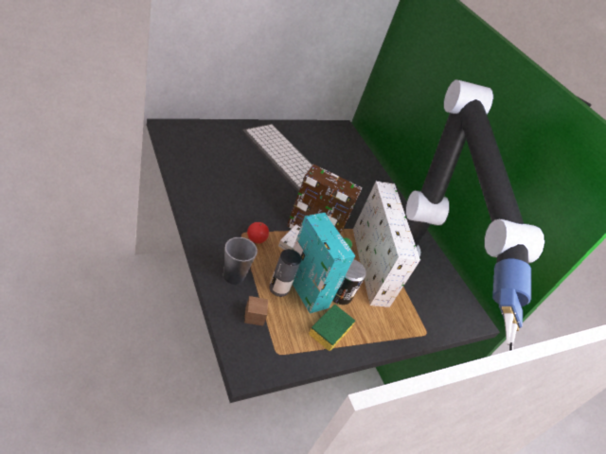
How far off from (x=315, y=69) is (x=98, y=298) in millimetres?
1186

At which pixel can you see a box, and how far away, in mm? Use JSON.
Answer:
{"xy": [320, 262], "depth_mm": 1209}

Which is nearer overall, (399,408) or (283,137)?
(399,408)

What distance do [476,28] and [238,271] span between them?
3.150 feet

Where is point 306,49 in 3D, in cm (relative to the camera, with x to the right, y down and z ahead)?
(1.1, -60.1, 172.0)

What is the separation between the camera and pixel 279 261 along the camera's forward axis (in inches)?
48.60

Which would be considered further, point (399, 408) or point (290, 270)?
point (290, 270)

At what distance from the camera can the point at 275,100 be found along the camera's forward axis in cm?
182.8

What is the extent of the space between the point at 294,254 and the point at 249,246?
12.3 centimetres

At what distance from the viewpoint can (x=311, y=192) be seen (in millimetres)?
1391

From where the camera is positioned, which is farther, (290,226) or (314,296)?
(290,226)

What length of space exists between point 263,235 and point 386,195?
35.6cm

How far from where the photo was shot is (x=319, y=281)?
1227 millimetres

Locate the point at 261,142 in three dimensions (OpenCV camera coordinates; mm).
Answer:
(-141, -290, 1737)

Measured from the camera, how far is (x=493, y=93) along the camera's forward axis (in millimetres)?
1411

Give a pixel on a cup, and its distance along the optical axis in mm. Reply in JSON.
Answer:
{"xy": [240, 252], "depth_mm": 1299}

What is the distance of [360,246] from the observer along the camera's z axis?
1.492 metres

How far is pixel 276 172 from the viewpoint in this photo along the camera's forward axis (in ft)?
5.473

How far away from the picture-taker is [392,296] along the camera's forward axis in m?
1.349
